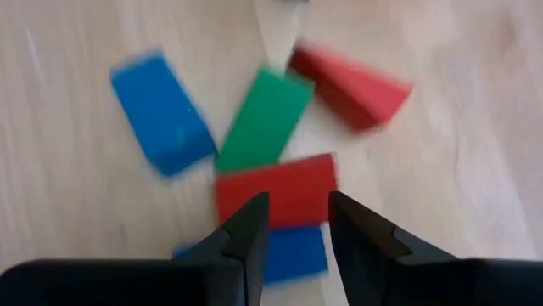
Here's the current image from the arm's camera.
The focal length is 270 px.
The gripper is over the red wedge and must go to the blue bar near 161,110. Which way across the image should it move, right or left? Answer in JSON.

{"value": "left"}

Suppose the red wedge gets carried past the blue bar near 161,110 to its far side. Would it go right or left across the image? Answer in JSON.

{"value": "left"}

